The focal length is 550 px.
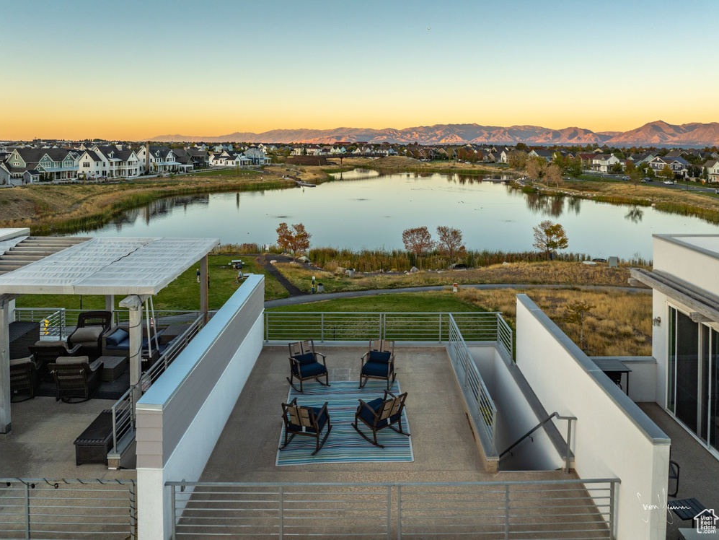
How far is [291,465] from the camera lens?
6.87 meters

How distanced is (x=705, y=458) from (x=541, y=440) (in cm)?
205

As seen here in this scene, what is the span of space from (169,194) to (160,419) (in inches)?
3134

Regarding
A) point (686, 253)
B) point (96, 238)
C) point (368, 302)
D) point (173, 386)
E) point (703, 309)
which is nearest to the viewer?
point (173, 386)

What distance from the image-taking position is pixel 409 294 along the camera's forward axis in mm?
24967

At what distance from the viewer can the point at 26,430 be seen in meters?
7.30

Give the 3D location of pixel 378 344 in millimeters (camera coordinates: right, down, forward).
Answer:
(353, 1408, 10315)

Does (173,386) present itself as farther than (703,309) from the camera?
No

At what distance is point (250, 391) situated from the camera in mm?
9184

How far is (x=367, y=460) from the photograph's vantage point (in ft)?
23.0

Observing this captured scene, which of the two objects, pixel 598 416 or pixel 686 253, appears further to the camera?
pixel 686 253

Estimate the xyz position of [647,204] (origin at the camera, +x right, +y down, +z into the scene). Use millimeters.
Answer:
(39180, -8859, 74547)

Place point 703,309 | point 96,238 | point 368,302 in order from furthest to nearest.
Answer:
point 368,302, point 96,238, point 703,309

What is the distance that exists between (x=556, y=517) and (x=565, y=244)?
3718 centimetres

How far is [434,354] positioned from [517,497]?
16.7 ft

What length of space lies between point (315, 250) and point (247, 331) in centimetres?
3088

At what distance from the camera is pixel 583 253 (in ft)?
135

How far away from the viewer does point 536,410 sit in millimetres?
8289

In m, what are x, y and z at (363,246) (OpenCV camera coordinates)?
(0.29, -1.89, 44.16)

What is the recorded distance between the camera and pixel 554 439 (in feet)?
23.7

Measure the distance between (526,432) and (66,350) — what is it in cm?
745

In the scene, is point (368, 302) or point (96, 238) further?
point (368, 302)

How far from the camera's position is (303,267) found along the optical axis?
111 ft
